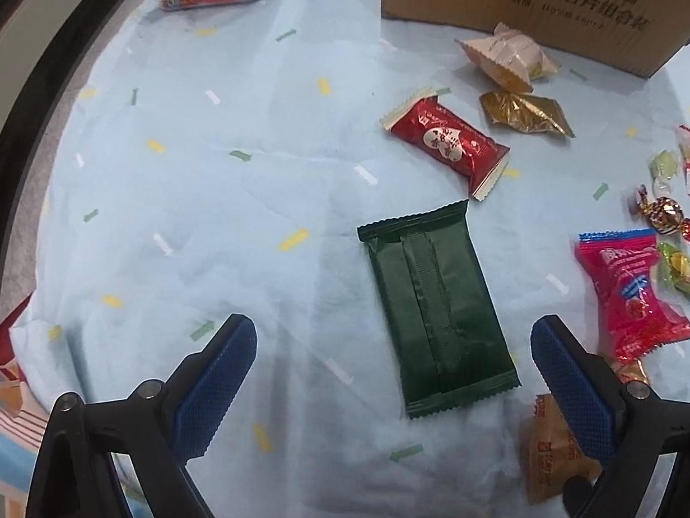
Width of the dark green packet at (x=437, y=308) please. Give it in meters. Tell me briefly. The physical width of the dark green packet at (x=437, y=308) comes out to 0.05 m.
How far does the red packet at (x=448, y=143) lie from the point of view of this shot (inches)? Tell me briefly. The red packet at (x=448, y=143) has a depth from the camera of 6 in.
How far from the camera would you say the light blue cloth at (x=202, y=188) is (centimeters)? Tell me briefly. The range from the camera to the light blue cloth at (x=202, y=188) is 16 cm.
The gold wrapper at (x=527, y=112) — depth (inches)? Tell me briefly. The z-distance from the camera to the gold wrapper at (x=527, y=112) is 7 in.
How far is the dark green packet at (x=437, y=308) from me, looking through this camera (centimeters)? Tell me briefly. The camera sees the dark green packet at (x=437, y=308) at a depth of 15 cm.
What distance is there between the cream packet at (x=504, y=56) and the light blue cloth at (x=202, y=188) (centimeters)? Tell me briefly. From the cream packet at (x=504, y=56) to the light blue cloth at (x=202, y=188) it is 18 cm.
